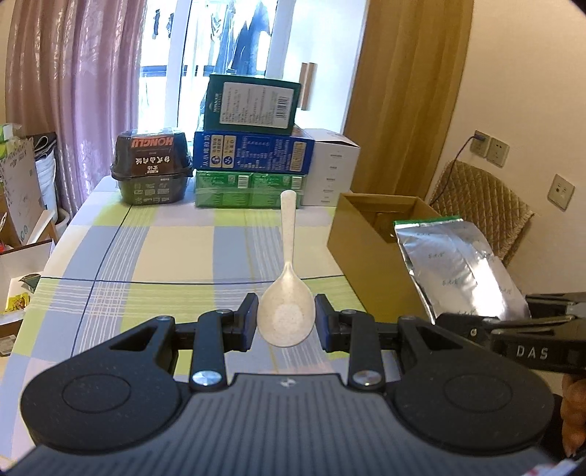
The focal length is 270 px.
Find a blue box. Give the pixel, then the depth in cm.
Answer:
[253,154], 60.7 cm

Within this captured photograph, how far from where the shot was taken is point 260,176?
2.086ft

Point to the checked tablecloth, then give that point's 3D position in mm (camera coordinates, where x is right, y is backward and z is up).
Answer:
(147, 264), at (-260, -454, -55)

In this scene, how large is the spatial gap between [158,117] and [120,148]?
134.6cm

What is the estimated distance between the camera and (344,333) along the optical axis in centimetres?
9.9

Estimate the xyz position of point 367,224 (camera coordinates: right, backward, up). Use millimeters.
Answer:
(130, -435, 15)

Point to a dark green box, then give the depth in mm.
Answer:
(253, 104), 542 mm

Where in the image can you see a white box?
(333,172)

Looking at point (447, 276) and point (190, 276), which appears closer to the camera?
point (447, 276)

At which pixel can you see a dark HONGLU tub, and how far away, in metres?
(152, 170), 0.557 metres

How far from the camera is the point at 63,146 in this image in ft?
3.739

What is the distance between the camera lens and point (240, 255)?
0.525 meters

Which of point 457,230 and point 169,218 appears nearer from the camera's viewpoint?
point 457,230

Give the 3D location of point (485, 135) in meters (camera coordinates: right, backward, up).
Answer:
(0.743, -0.781, 0.371)

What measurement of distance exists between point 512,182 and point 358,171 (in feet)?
1.908

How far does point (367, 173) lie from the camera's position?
0.961 metres

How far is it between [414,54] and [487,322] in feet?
3.151

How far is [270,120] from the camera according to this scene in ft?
1.876

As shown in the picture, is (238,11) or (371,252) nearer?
(371,252)

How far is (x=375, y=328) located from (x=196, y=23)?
7.391ft

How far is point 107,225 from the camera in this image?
0.516 m

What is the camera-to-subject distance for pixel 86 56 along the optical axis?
0.956 metres

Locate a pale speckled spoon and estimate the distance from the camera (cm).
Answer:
[286, 311], 15.1 cm
